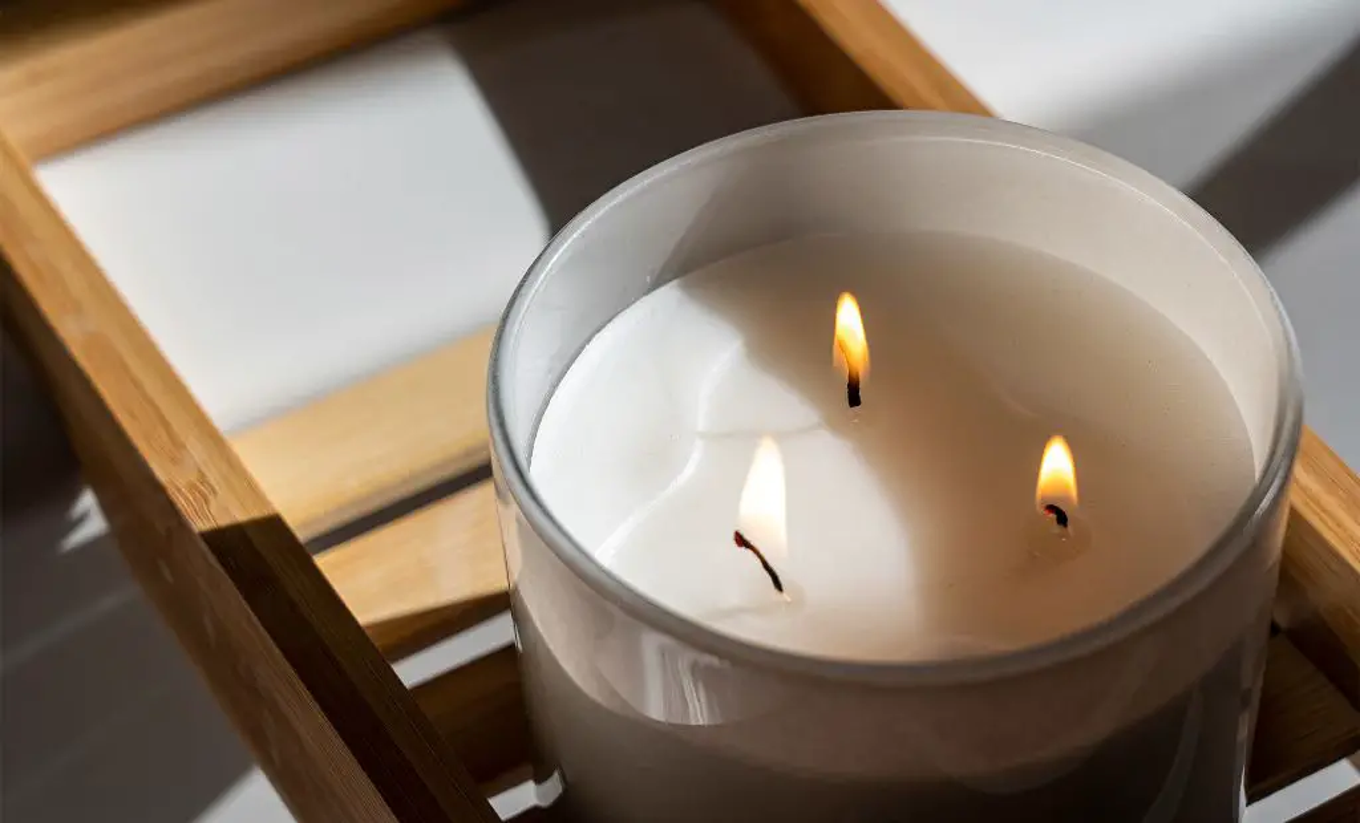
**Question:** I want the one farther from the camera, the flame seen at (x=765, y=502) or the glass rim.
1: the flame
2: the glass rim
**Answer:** 1

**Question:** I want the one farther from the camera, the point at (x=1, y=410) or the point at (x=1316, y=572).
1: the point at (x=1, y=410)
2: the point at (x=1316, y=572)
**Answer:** 1

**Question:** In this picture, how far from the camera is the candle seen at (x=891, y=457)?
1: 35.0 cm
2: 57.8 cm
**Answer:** 1

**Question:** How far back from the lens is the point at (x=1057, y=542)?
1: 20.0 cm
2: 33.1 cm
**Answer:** 2

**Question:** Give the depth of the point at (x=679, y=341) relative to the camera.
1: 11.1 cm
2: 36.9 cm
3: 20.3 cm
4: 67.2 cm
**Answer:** 2

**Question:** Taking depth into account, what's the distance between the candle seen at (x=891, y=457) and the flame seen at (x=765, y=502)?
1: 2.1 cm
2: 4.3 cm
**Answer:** 1

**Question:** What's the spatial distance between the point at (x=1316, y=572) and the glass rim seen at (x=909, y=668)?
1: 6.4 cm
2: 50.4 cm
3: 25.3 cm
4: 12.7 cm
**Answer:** 4

